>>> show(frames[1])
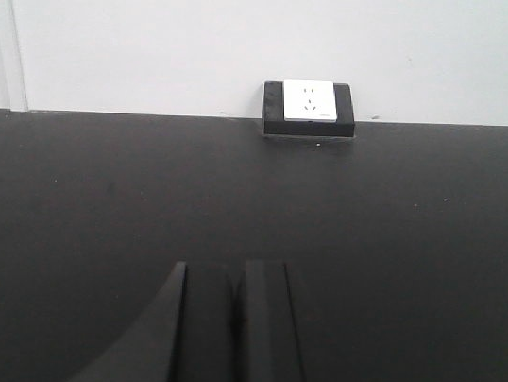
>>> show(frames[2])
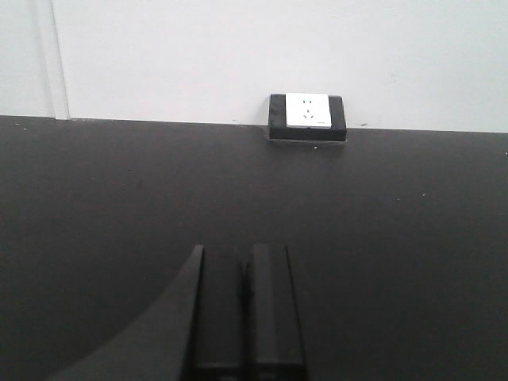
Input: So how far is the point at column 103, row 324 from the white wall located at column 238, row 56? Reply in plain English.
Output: The segment joining the point at column 103, row 324 and the white wall located at column 238, row 56 has a length of 58.3 centimetres.
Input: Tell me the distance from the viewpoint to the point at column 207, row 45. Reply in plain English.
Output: The estimated depth of the point at column 207, row 45 from the camera is 76.6 centimetres.
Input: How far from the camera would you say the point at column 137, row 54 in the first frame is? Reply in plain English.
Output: Looking through the camera, the point at column 137, row 54 in the first frame is about 78.0 centimetres away.
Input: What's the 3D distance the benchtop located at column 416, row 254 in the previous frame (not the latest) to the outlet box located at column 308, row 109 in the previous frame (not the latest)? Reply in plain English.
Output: The direct distance between the benchtop located at column 416, row 254 in the previous frame (not the latest) and the outlet box located at column 308, row 109 in the previous frame (not the latest) works out to 36.4 centimetres.
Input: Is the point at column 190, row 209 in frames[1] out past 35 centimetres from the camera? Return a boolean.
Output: True
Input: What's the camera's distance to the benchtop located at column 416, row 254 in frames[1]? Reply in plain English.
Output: The range from the camera to the benchtop located at column 416, row 254 in frames[1] is 46.1 centimetres.
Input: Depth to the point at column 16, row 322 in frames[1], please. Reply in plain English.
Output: Looking through the camera, the point at column 16, row 322 in frames[1] is about 34.9 centimetres away.
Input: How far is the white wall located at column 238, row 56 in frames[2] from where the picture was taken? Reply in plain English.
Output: Relative to the camera, the white wall located at column 238, row 56 in frames[2] sits at a depth of 77.3 centimetres.
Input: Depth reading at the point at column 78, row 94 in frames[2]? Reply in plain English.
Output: The z-distance from the camera to the point at column 78, row 94 in frames[2] is 81.1 centimetres.
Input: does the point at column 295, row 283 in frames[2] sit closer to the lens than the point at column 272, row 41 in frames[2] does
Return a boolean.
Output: True
